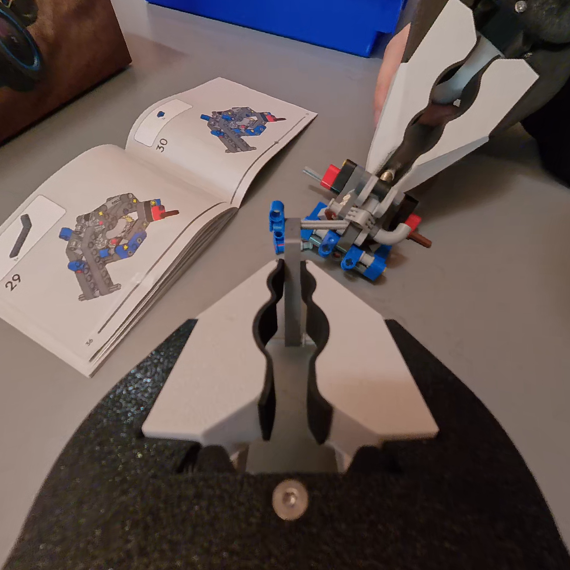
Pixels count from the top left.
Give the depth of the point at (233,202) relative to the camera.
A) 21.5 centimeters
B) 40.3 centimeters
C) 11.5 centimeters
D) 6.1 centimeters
A
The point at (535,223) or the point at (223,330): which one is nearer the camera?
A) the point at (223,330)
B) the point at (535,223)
A
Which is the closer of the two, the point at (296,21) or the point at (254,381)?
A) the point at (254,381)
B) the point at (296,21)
A
